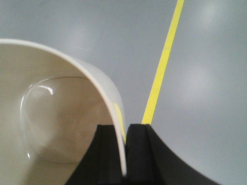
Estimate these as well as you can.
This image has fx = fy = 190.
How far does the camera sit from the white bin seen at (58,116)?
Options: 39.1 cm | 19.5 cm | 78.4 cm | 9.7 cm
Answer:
19.5 cm
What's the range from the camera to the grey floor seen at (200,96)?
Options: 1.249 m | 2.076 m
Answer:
1.249 m
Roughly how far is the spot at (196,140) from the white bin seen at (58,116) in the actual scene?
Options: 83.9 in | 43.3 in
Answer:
43.3 in
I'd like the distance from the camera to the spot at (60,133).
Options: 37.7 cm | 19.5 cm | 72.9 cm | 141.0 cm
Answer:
19.5 cm
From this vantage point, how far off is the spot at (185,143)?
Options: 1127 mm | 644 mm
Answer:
1127 mm
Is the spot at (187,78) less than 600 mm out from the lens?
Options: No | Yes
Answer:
No
